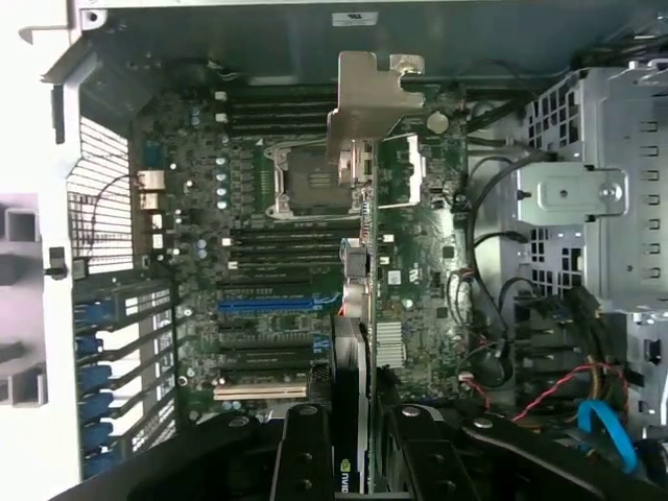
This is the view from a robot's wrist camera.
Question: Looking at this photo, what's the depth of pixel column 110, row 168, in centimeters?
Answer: It's roughly 32.0 centimeters from the lens.

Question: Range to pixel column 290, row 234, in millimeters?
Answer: 390 millimeters or so.

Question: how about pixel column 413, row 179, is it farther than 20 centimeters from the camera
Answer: yes

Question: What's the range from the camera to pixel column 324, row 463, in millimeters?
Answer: It's about 80 millimeters away.

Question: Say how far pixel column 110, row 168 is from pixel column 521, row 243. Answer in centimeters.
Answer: Best guess: 37.9 centimeters.

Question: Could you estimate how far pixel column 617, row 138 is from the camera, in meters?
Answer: 0.315 meters, roughly.

